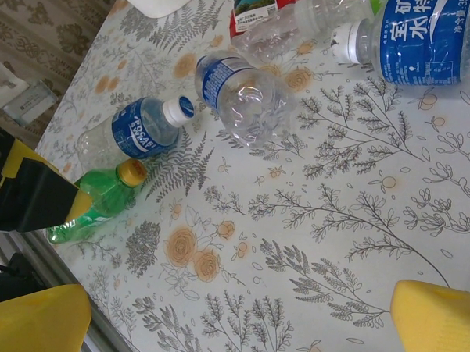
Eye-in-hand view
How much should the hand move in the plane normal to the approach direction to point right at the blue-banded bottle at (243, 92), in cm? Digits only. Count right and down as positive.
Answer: 0.6, -3.3
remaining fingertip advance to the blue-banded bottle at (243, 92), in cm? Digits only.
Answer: 18.0
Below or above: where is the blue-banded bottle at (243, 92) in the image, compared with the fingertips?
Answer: above
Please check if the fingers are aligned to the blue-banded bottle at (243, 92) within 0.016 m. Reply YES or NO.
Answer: NO
